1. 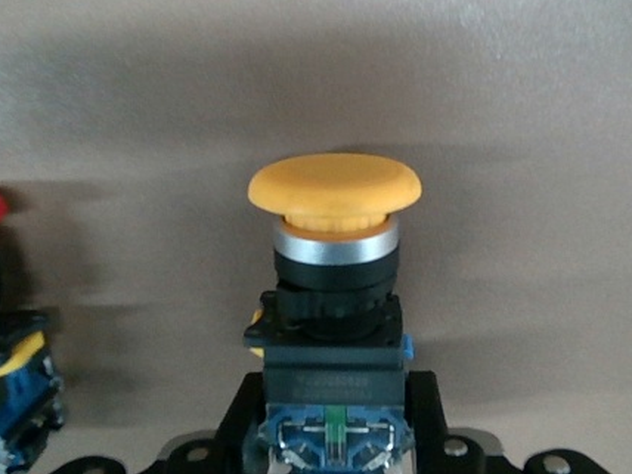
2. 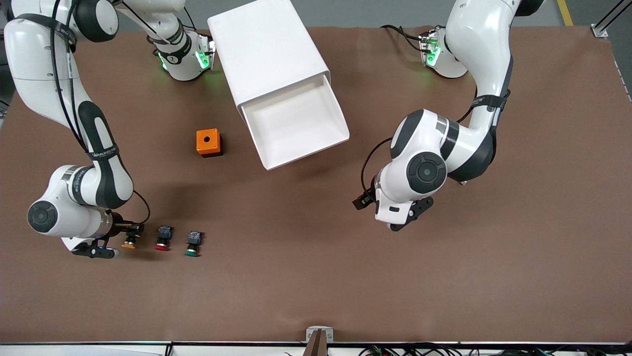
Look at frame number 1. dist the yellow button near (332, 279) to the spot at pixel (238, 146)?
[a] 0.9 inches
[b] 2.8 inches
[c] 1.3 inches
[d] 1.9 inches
[d]
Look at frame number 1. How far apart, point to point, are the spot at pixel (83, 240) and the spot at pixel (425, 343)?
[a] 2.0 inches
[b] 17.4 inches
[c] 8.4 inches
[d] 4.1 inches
[d]
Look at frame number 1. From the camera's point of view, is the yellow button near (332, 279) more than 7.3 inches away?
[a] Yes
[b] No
[b]
